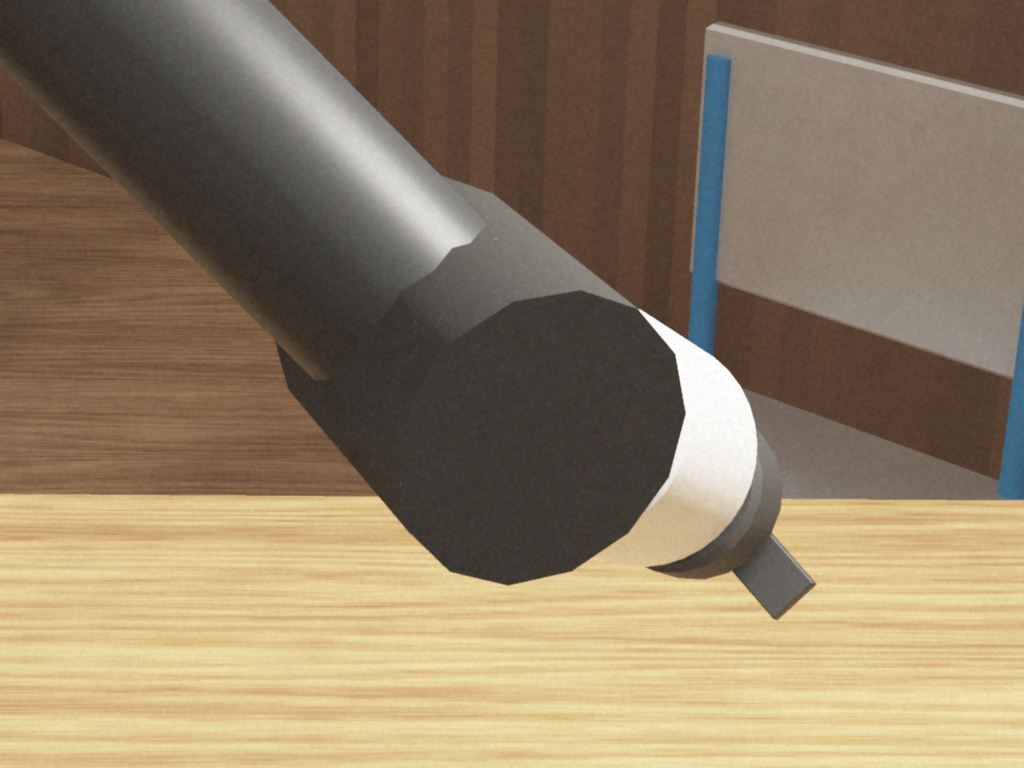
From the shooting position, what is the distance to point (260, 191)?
1.714ft

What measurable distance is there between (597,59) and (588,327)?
2.87 meters

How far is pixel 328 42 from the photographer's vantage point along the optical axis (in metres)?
3.72

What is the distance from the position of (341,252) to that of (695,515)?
0.550ft

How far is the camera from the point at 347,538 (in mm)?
1164

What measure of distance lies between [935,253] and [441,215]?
166.5 centimetres

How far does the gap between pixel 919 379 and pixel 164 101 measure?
2.71 meters

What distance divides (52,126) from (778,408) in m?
2.35

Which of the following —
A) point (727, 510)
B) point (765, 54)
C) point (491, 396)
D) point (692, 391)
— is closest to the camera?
point (491, 396)

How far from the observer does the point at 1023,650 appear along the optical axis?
1.08 meters

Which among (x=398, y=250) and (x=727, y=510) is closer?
(x=398, y=250)

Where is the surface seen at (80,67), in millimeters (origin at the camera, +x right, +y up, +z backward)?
(-102, 75, -522)

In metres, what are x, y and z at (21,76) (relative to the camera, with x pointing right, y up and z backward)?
(-0.119, 0.074, -0.536)

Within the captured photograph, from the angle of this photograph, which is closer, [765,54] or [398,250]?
[398,250]

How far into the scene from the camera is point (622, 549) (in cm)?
63.8

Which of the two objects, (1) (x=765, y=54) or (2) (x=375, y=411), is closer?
(2) (x=375, y=411)

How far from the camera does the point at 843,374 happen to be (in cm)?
322.8

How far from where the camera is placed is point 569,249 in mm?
3506

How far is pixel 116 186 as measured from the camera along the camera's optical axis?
4188 mm

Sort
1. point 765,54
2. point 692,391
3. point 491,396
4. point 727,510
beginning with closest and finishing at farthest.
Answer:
point 491,396
point 692,391
point 727,510
point 765,54

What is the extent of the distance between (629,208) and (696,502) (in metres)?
2.78

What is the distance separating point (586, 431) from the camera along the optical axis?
52.6cm

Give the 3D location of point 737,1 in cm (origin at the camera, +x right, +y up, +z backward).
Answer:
(32.0, 54.3, -314.4)
